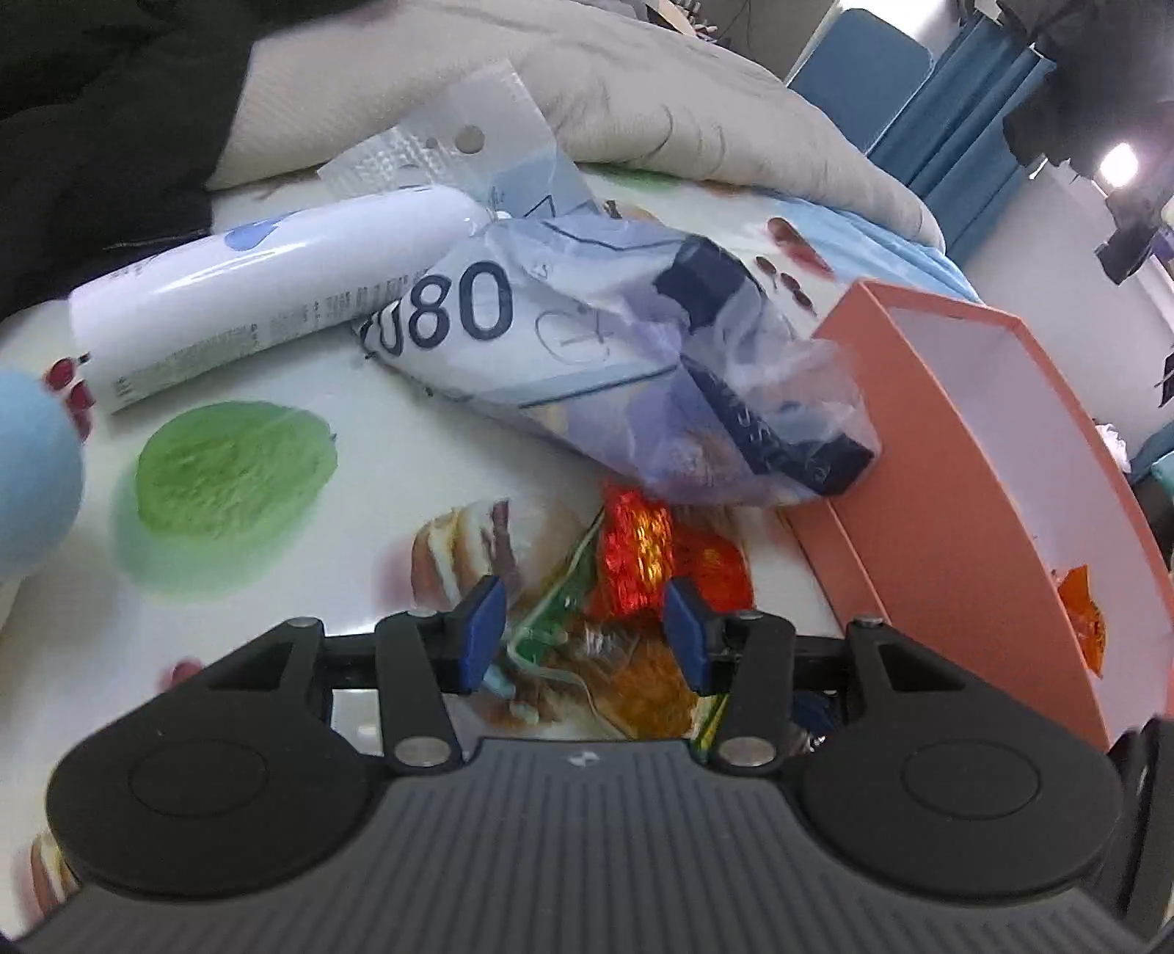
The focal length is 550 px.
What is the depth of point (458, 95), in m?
0.274
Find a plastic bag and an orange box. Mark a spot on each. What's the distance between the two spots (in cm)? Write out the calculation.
Plastic bag: pixel (633, 343), depth: about 19.8 cm
Orange box: pixel (992, 488), depth: about 18.4 cm
Gap across the image: about 16.2 cm
Depth gap = 19.8 - 18.4 = 1.4 cm
Straight-line distance = sqrt(gap across the image^2 + depth gap^2) = sqrt(16.2^2 + 1.4^2) = 16.3 cm
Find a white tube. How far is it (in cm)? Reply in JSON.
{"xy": [181, 312], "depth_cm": 16.8}
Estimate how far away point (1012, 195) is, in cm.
146.1
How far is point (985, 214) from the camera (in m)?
1.585
